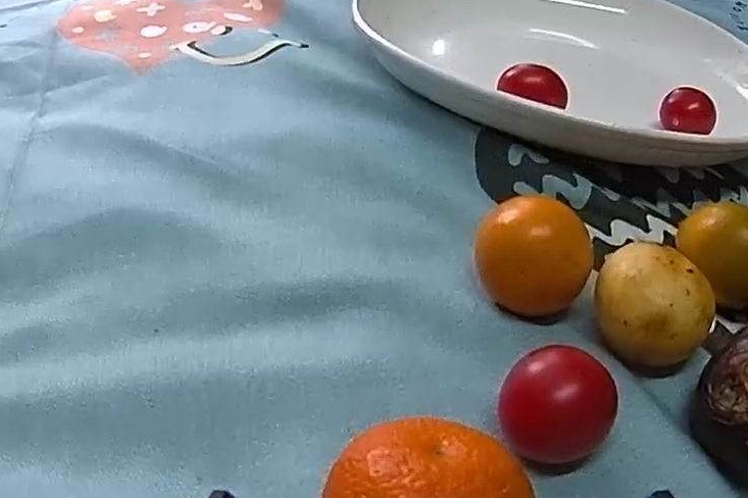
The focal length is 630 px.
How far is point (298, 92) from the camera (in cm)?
28.8
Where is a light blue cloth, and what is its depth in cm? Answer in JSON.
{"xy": [192, 271], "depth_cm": 19.6}
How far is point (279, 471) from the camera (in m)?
0.152
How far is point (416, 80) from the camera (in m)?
0.259
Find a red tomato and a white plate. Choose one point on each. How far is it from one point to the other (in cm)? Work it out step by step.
Red tomato: at (560, 400), depth ~ 15.1 cm
White plate: at (447, 28), depth ~ 36.2 cm
Offset across the image ~ 20.9 cm
Depth offset = 36.2 - 15.1 = 21.1 cm
Total distance = sqrt(offset across the image**2 + depth offset**2) = sqrt(20.9**2 + 21.1**2) = 29.7 cm
